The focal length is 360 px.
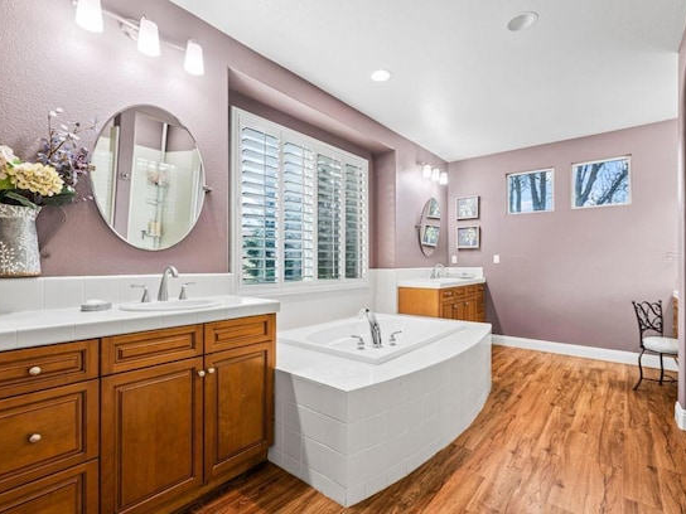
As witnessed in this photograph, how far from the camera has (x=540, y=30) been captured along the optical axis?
2.34m

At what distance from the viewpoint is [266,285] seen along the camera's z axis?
9.54 ft

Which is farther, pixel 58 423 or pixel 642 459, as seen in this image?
pixel 642 459

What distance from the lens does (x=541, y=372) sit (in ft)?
12.1

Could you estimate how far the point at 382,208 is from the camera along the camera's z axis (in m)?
4.25

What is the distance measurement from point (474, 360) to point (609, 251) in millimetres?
2691

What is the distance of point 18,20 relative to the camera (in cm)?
156

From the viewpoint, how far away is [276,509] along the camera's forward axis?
165 centimetres

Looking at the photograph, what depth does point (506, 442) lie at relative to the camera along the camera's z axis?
228 centimetres

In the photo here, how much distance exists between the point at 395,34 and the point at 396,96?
0.90 metres

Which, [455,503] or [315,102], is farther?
[315,102]

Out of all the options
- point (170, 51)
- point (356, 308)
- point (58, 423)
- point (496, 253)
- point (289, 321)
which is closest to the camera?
point (58, 423)

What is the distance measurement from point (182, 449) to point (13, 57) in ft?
6.09

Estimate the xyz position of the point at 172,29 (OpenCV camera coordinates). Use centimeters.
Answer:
(-100, -133, 210)

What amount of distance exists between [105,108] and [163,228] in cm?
67

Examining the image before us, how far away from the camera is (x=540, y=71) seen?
2845 mm

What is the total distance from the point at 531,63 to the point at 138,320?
3104mm

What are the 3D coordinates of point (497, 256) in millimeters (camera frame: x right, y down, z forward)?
(2098, -8, 4929)

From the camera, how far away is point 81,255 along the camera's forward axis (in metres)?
1.74

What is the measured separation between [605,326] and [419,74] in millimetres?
3502

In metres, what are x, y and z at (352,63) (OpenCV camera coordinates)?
(0.07, -1.47, 2.75)

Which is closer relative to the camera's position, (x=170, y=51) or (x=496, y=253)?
(x=170, y=51)

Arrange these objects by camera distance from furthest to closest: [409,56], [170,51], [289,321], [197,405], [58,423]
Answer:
[289,321] → [409,56] → [170,51] → [197,405] → [58,423]
